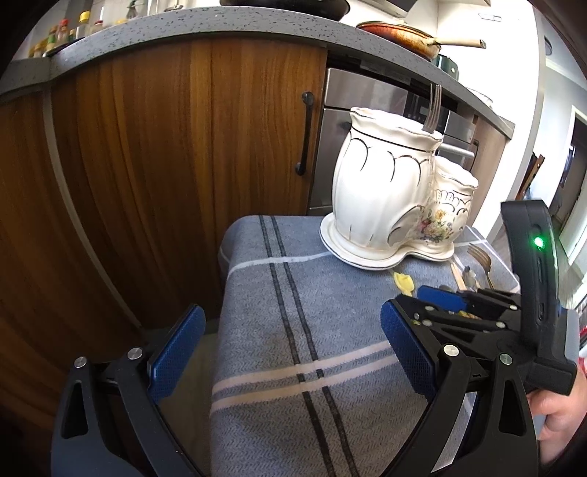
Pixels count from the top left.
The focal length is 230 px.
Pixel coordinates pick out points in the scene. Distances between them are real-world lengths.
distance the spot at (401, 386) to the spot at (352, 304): 4 inches.
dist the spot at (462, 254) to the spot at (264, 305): 12 inches.
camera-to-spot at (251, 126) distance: 13 inches.
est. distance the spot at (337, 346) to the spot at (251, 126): 13 inches.
